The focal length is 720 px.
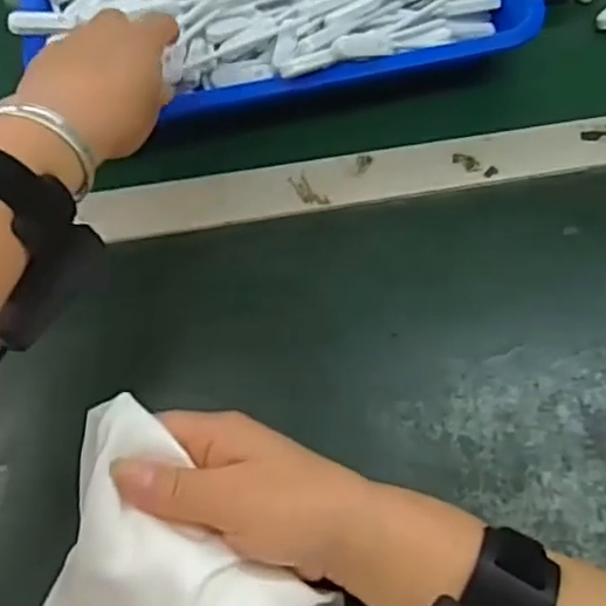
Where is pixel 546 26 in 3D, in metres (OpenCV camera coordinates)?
(0.198, -0.225, 0.561)

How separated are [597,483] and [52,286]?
0.997ft

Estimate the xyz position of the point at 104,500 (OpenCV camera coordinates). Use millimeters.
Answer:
(-85, 83, 322)

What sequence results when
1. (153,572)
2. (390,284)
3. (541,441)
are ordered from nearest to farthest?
(153,572) < (541,441) < (390,284)

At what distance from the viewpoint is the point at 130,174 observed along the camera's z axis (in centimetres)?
51.7

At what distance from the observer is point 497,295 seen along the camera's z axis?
0.439 metres

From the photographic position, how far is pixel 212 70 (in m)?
0.490

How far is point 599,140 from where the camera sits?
49.3cm

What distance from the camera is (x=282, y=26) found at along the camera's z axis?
1.612ft

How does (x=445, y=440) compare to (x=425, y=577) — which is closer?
(x=425, y=577)

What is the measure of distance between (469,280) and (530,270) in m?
0.040

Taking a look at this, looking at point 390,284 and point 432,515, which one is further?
point 390,284

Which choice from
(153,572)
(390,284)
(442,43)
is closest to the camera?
(153,572)

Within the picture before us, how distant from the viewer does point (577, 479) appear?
397 millimetres

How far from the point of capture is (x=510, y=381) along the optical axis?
1.391 ft

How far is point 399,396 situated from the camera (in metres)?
0.428

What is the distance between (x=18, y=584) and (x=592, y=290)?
0.368m

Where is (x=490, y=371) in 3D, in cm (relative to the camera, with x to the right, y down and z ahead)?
(10.9, 3.8, 42.4)

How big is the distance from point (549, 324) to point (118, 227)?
0.891 ft

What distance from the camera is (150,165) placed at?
0.518 metres

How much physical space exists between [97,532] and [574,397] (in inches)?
10.49

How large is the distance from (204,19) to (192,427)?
0.293 metres

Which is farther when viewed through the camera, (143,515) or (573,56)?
(573,56)
